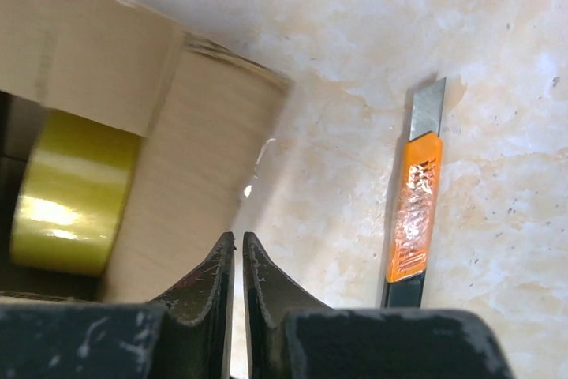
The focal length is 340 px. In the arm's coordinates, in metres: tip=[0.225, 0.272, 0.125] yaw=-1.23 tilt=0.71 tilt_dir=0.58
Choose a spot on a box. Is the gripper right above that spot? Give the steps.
Box: pixel (91, 58)
Going straight down, the gripper lands at: (272, 192)
Error right in the picture: about -0.054 m
Error up in the picture: about 0.074 m
Picture right, in the arm's axes = (cos(yaw), sin(yaw)) = (cos(-1.23), sin(-1.23)) = (0.334, -0.942)
Picture up, in the arm's axes = (-sin(yaw), cos(yaw)) = (0.942, 0.334)
Move = error right * picture right + error up * picture up = -0.054 * (0.334, -0.942) + 0.074 * (0.942, 0.334) = (0.052, 0.076) m
Goal = tip + move = (0.225, 0.272) + (0.052, 0.076) = (0.277, 0.348) m
Distance to move = sqrt(0.052^2 + 0.076^2) = 0.092 m
Lined up (within 0.02 m)? 0.092 >= 0.02, so no
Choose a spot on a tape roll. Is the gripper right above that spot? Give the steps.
Tape roll: pixel (77, 178)
Going straight down, the gripper lands at: (272, 192)
Error right in the picture: about -0.078 m
Error up in the picture: about 0.025 m
Picture right, in the arm's axes = (cos(yaw), sin(yaw)) = (cos(-1.23), sin(-1.23)) = (0.334, -0.942)
Picture up, in the arm's axes = (-sin(yaw), cos(yaw)) = (0.942, 0.334)
Move = error right * picture right + error up * picture up = -0.078 * (0.334, -0.942) + 0.025 * (0.942, 0.334) = (-0.003, 0.082) m
Goal = tip + move = (0.225, 0.272) + (-0.003, 0.082) = (0.222, 0.354) m
Distance to move = sqrt((-0.003)^2 + 0.082^2) = 0.082 m
Lined up (within 0.02 m)? 0.082 >= 0.02, so no
